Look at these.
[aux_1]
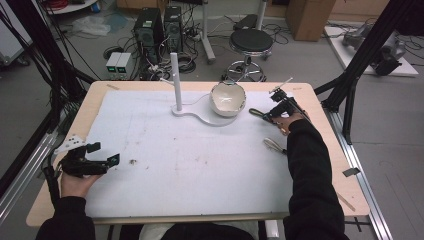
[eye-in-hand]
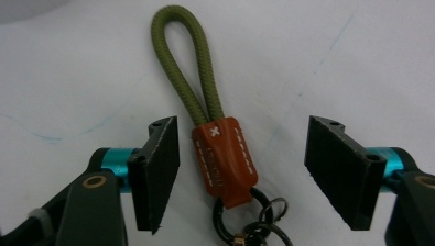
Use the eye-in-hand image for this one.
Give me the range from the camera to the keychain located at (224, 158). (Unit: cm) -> 10.4 centimeters
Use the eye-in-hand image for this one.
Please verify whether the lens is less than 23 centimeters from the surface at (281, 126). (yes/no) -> yes
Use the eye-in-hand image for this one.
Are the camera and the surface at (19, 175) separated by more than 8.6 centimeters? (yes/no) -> yes
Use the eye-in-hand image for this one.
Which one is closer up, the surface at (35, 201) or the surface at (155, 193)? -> the surface at (155, 193)
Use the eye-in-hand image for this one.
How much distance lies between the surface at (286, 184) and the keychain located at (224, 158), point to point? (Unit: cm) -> 3.5 centimeters
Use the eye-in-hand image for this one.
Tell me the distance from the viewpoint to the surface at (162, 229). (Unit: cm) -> 11.1 centimeters
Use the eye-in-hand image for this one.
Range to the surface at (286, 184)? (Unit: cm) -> 11.5 centimeters
